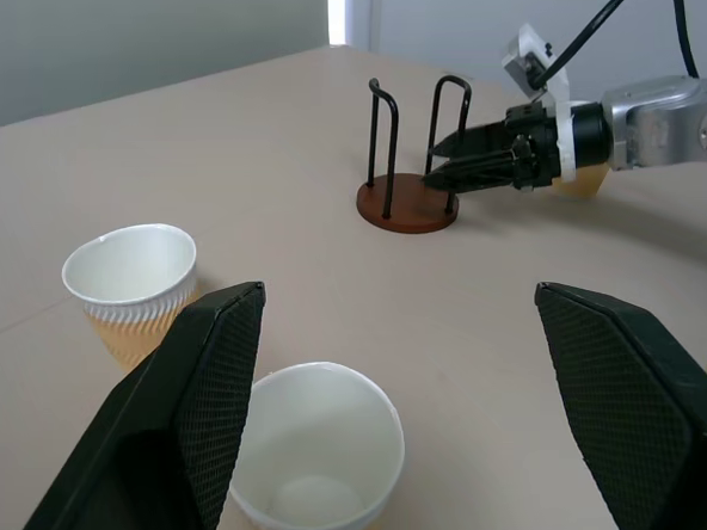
<question>Depth order question: does the point at (480, 509) come after the point at (309, 260) going away from the camera?</question>
<answer>No</answer>
<question>Tell me how far into the scene the point at (629, 441) sits, measured from the camera. (Unit: cm)</question>
<answer>6.9 centimeters</answer>
<question>Tell me the distance between the camera and the point at (517, 257). (Unit: cm)</question>
<answer>39.9 centimeters</answer>
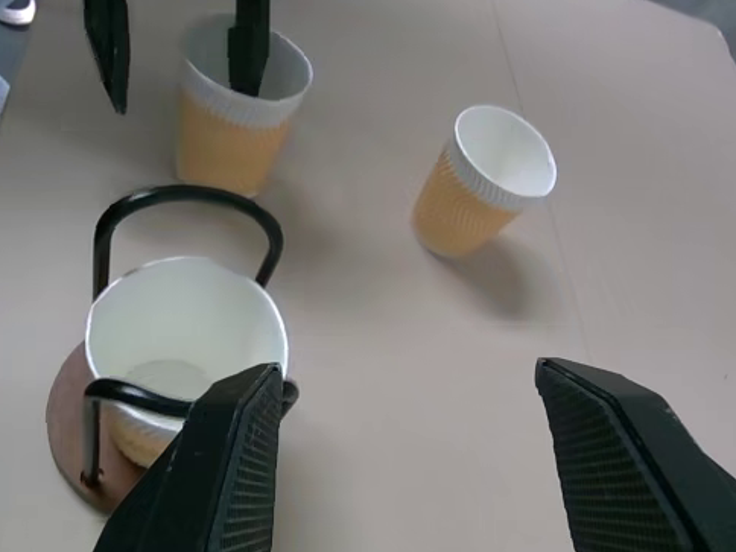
<question>Depth order question: does the point at (715, 514) come after the point at (595, 390) going away from the camera?</question>
<answer>No</answer>
<question>Tell me how far into the scene the point at (145, 453) sits, measured from the camera. (Unit: cm)</question>
<answer>24.2 centimeters</answer>
<question>Tell me the distance between the camera and the point at (259, 14). (Unit: cm)</question>
<answer>30.9 centimeters</answer>
